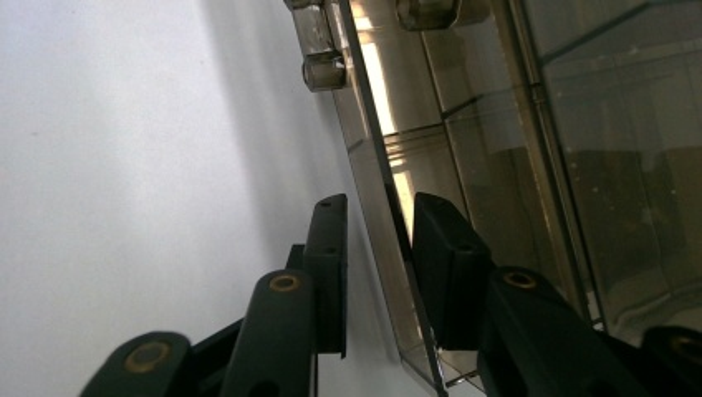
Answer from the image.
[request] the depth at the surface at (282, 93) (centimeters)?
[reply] About 12.4 centimeters from the camera.
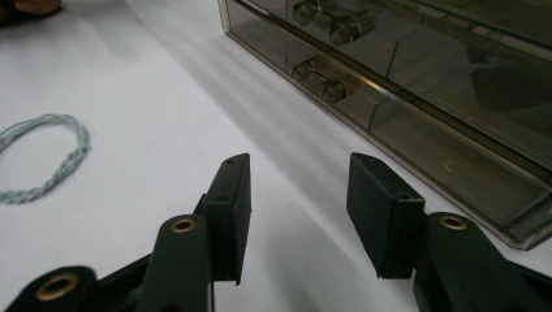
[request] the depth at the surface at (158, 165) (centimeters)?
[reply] About 14.9 centimeters from the camera.
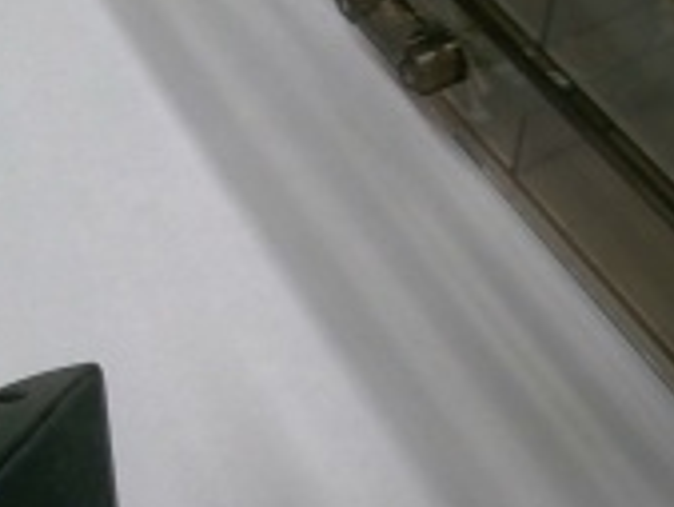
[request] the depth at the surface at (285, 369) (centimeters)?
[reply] About 16.4 centimeters from the camera.
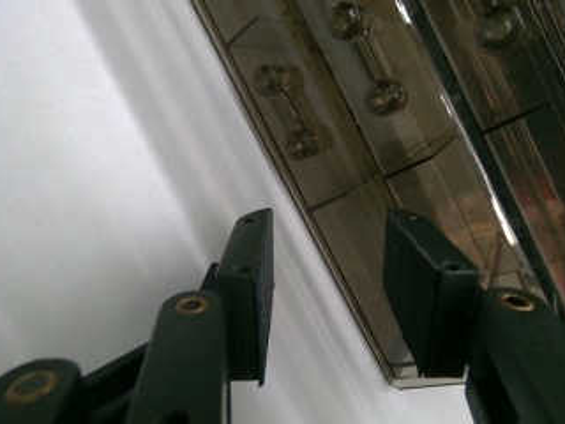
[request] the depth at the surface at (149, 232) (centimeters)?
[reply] About 10.6 centimeters from the camera.
